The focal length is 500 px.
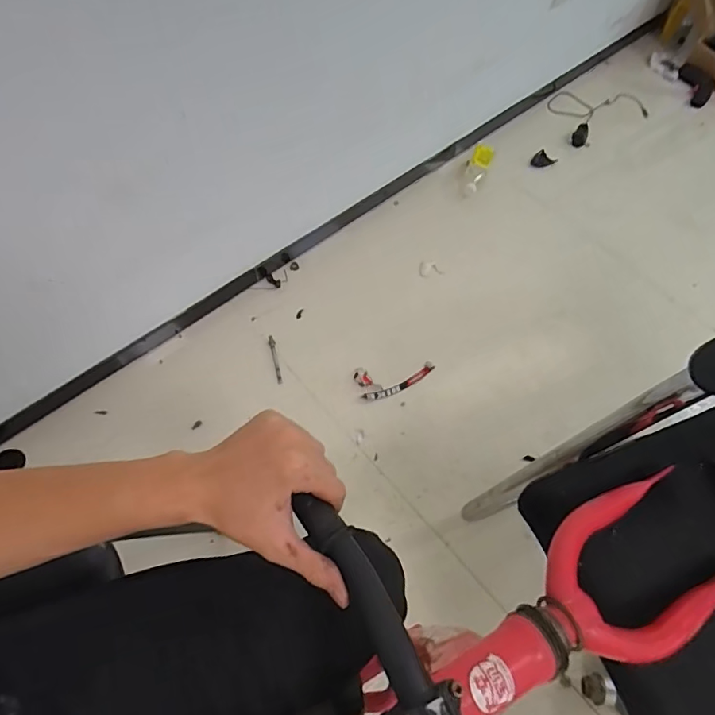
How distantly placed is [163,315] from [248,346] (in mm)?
187

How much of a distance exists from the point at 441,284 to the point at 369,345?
0.813 ft

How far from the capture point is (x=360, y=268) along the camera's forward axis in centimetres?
116.3

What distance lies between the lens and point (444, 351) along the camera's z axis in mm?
1104

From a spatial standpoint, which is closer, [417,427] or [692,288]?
[417,427]

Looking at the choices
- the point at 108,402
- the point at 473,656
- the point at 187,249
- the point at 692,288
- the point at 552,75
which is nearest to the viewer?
the point at 473,656

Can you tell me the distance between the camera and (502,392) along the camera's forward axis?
1.074 m

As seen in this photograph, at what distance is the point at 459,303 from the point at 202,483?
35.37 inches

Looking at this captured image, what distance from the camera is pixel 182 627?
1.310ft

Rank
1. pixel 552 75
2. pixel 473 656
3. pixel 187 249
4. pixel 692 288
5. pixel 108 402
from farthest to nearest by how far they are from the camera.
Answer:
pixel 552 75 > pixel 692 288 > pixel 108 402 > pixel 187 249 > pixel 473 656

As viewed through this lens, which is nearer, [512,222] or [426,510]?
[426,510]

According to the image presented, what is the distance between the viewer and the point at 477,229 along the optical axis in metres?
1.223

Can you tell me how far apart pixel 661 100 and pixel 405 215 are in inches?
37.71

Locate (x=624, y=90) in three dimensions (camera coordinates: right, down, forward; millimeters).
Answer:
(813, -816, 1513)

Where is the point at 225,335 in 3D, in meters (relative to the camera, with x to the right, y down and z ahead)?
(-0.289, -0.048, 1.082)

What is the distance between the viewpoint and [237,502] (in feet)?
1.121

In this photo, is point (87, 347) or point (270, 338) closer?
point (87, 347)

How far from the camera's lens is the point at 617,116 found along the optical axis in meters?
1.443

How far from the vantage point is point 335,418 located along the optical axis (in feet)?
3.281

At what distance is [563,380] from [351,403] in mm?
454

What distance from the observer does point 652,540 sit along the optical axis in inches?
18.80

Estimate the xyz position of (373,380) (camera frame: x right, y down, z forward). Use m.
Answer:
(0.034, 0.047, 1.034)

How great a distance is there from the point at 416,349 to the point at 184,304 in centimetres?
49.3
